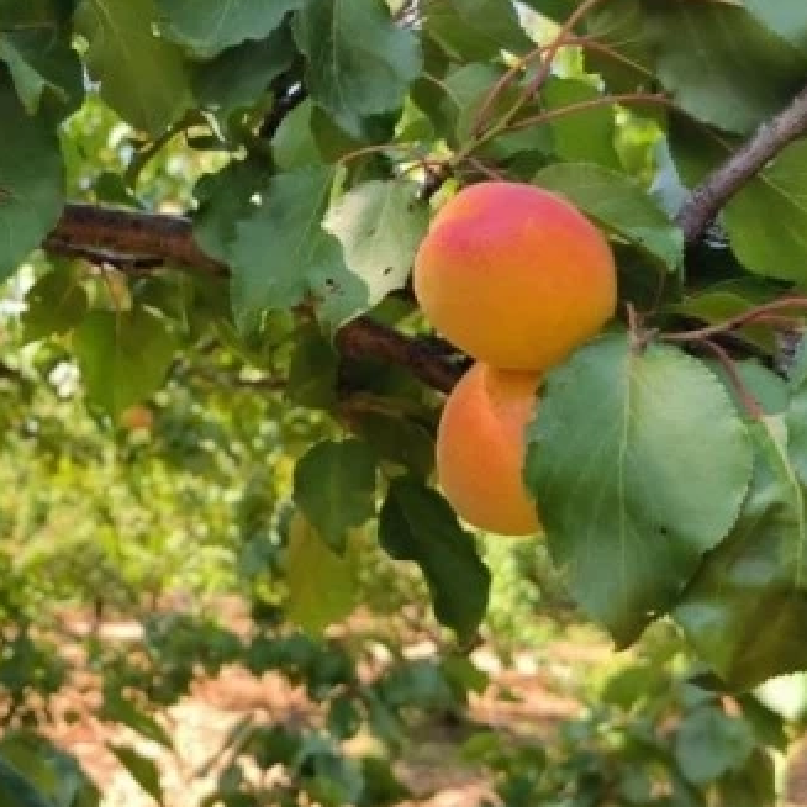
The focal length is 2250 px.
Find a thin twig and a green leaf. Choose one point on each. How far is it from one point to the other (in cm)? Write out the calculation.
Thin twig: at (788, 129), depth ≈ 51.2 cm
Green leaf: at (635, 475), depth ≈ 45.5 cm
Gap in the image plane ≈ 9.1 cm
Depth gap = 51.2 − 45.5 = 5.7 cm
Total distance = √(gap in the image plane² + depth gap²) = √(9.1² + 5.7²) = 10.7 cm
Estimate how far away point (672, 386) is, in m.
0.460
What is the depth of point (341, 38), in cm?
60.5
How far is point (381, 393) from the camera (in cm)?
71.1
